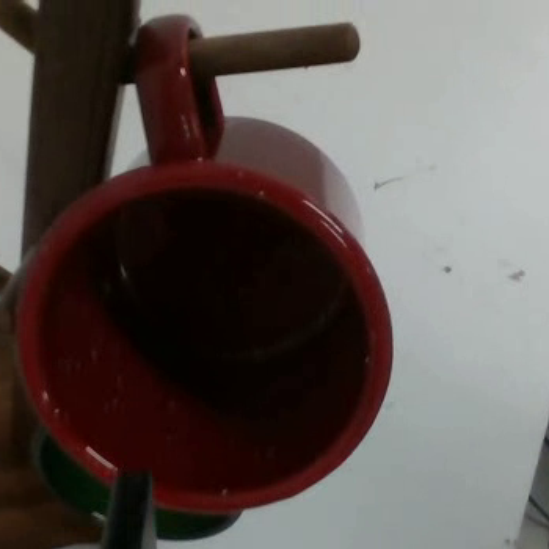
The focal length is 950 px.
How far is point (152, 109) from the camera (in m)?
0.236
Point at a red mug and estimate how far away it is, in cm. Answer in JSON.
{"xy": [204, 320], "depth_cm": 32.6}
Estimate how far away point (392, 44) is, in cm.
68.0
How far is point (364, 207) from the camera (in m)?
0.609
